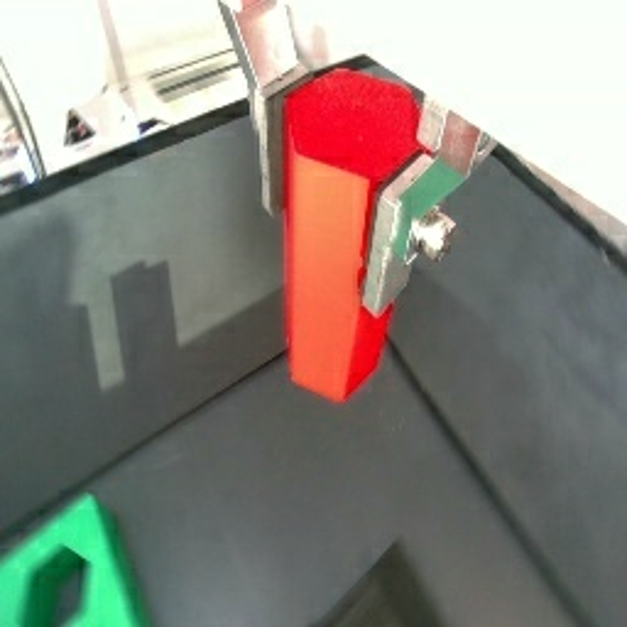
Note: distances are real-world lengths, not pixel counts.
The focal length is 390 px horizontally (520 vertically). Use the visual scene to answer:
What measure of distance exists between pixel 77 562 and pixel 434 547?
341 mm

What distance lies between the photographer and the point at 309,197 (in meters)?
0.120

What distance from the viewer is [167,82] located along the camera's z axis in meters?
0.755

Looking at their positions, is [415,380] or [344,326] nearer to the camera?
[344,326]

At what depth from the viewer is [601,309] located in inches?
14.34

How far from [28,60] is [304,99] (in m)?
0.441

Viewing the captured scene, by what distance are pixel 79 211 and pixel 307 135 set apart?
0.331 metres

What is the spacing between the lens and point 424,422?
44.3cm

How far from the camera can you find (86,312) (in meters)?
0.377

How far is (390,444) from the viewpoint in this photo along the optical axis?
430 millimetres

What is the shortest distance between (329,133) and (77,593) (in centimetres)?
39.3

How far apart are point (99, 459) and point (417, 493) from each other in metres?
0.335

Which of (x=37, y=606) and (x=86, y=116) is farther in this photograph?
(x=86, y=116)

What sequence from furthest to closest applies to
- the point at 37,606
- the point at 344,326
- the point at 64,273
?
the point at 64,273 > the point at 37,606 > the point at 344,326

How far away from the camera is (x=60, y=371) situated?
372 mm

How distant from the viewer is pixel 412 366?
0.462 m

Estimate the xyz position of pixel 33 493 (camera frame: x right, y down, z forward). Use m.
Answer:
(-0.268, 0.130, 0.372)

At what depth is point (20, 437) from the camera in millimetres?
364

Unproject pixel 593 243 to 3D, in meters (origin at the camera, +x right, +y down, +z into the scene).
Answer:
(0.284, -0.054, 0.374)

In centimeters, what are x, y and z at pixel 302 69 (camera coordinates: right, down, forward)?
(-0.1, -6.6, 13.7)

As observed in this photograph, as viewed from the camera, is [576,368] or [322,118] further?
[576,368]

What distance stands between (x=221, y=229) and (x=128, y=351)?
0.453ft

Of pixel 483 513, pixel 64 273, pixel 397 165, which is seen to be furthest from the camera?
pixel 483 513
